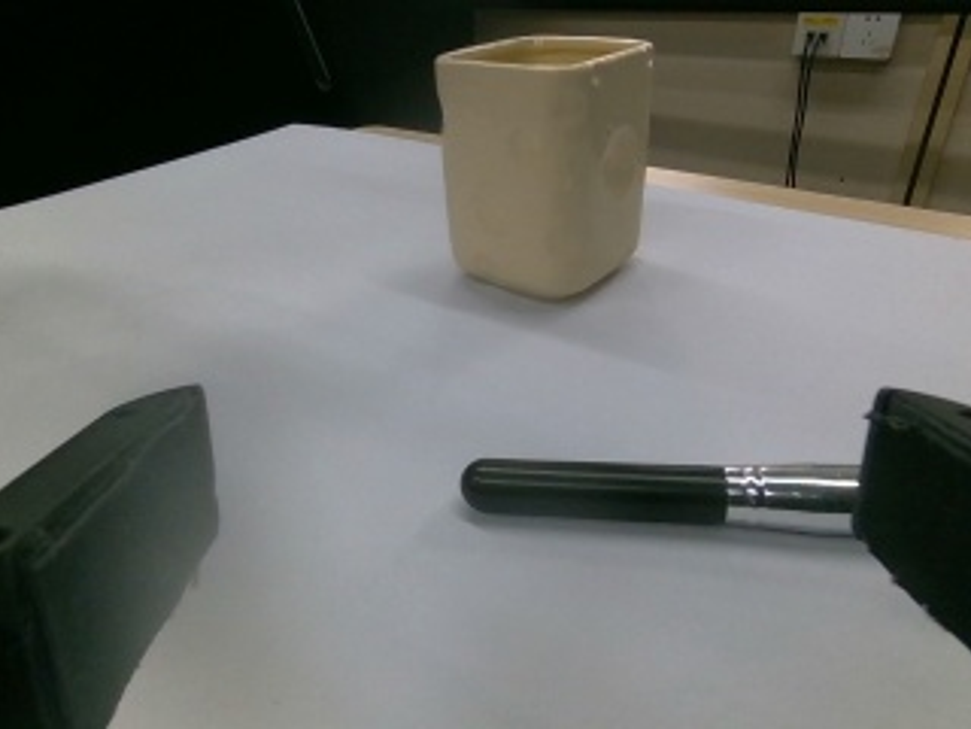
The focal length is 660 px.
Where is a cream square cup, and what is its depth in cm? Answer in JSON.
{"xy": [547, 98], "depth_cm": 26.6}
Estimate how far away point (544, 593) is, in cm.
18.4
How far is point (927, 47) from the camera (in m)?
1.166
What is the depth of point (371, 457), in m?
0.237
